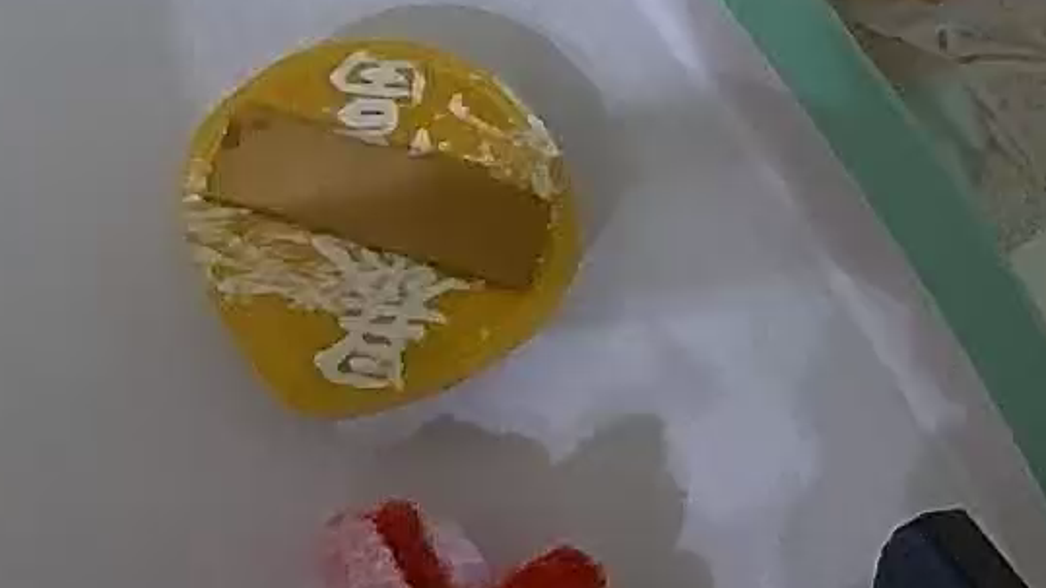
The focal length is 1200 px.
(1) From this photo, how wide is the yellow disc? Tell me briefly.
Solution: I'd put it at 2.0 inches.
(2) How far is the yellow disc from where the picture was taken? Tell me briefly.
Solution: About 5.8 inches.
